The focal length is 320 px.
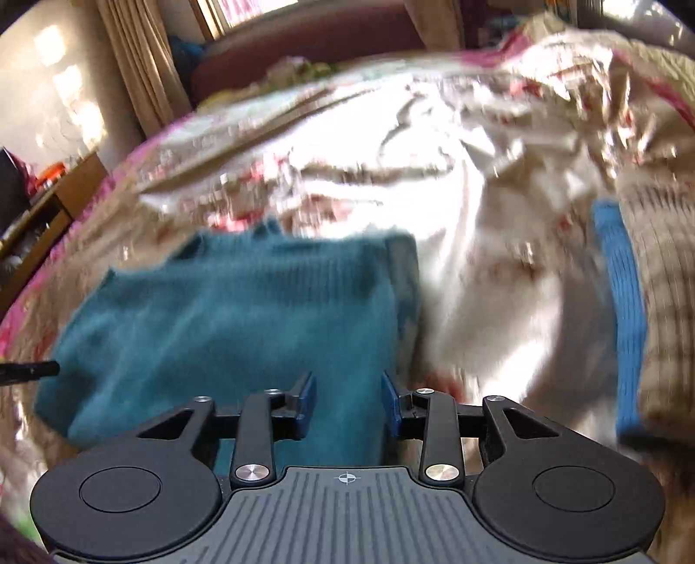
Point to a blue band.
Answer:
[621,313]

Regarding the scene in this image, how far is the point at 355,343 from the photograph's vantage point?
0.742ft

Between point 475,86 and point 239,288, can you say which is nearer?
point 239,288

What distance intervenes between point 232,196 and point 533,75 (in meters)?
0.720

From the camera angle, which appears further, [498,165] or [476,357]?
[498,165]

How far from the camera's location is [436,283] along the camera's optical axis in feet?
0.882

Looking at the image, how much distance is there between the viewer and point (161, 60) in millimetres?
1506

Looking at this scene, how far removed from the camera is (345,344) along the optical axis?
230 mm

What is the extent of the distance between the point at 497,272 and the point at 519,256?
0.027 m

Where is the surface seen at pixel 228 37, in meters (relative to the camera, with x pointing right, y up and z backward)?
(-0.846, 1.846, -1.593)

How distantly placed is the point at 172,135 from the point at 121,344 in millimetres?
1088

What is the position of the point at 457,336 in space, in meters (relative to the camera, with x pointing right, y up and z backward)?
(0.080, -0.027, -0.231)

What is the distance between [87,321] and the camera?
323 millimetres

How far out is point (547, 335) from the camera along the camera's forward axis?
0.197 meters

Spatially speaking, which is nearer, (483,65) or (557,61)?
(557,61)

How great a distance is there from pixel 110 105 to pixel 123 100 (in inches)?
5.59

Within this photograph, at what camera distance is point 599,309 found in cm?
21.4

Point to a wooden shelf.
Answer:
(47, 195)

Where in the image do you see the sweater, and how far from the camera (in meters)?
(243, 313), 0.264 meters

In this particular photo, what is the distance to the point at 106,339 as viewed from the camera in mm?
302

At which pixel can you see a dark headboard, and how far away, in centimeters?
(313, 39), 150.2 centimeters
